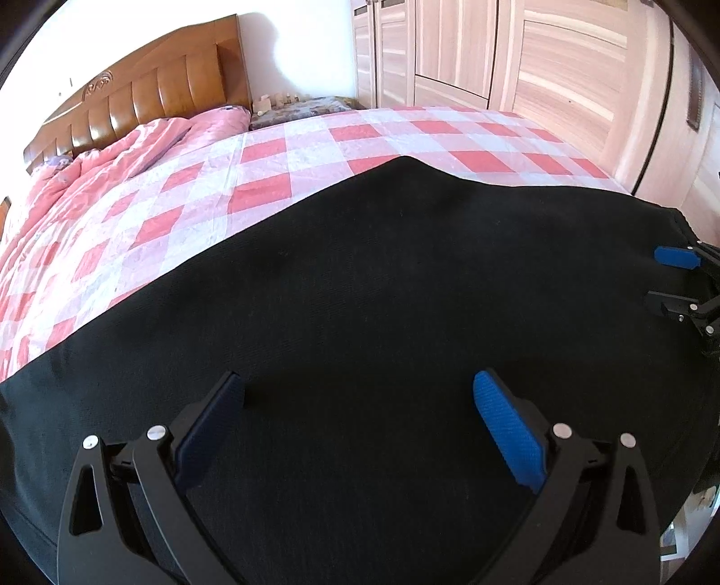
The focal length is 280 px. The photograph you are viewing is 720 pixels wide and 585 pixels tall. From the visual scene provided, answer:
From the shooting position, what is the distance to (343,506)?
83mm

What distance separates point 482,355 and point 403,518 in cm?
7.8

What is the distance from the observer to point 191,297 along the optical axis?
14.1cm

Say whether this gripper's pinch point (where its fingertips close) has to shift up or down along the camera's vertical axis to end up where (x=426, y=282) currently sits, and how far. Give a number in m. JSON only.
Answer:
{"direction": "up", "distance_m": 0.042}

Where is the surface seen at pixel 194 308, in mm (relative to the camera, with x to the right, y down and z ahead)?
(-93, 6, 138)

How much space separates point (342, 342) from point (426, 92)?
93.0cm

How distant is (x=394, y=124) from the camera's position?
1.057 feet

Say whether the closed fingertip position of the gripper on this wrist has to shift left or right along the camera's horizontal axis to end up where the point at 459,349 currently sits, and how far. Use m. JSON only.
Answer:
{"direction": "right", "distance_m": 0.046}

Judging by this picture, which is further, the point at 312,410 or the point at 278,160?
the point at 278,160

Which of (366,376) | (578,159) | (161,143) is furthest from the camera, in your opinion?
(161,143)

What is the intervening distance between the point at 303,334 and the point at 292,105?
1.587 metres

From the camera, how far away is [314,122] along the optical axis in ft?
1.122

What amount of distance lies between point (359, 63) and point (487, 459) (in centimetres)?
166.7

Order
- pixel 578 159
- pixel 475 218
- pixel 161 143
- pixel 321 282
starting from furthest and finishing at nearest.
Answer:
pixel 161 143, pixel 578 159, pixel 475 218, pixel 321 282

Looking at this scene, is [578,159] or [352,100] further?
[352,100]

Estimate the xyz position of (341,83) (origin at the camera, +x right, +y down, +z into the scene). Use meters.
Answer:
(-0.103, -1.265, 1.295)

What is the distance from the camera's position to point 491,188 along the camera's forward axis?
0.191 m

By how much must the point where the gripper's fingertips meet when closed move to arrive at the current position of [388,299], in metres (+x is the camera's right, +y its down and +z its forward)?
(0.015, -0.034, 0.006)

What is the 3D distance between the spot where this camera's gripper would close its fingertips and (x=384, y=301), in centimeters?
3.5

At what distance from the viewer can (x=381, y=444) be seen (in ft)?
0.318

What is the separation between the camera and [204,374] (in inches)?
4.57

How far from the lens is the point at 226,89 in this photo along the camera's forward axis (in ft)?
3.389

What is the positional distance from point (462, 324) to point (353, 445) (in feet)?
0.242

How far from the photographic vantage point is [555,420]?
9.3 cm

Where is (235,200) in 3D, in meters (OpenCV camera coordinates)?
(-0.111, -0.087, 0.223)

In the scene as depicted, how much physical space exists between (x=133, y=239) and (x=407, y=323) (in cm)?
27.2

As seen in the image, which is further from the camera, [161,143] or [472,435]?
[161,143]
